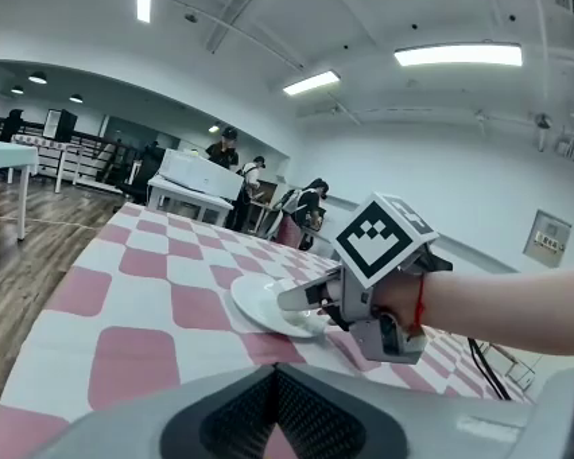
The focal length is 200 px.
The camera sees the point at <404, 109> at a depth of 287 centimeters.
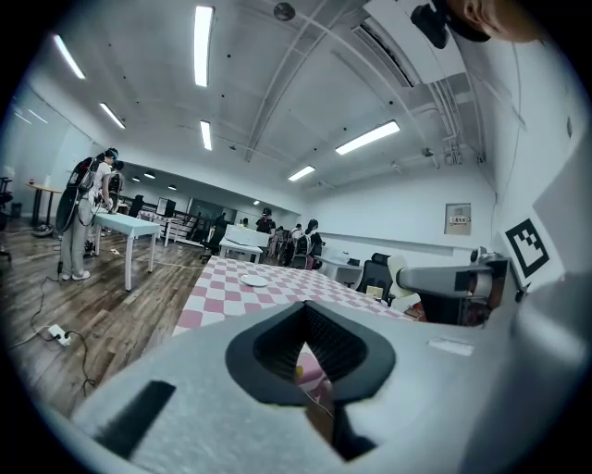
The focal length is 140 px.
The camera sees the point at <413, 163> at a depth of 233 centimeters.
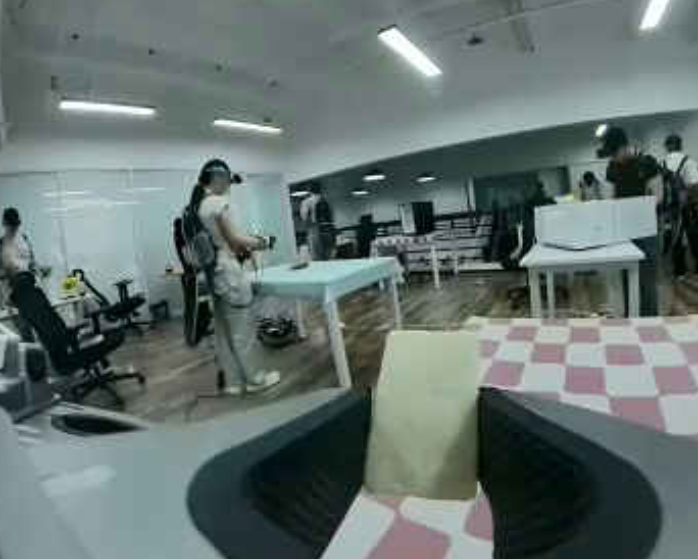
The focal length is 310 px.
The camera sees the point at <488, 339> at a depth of 64 centimeters.
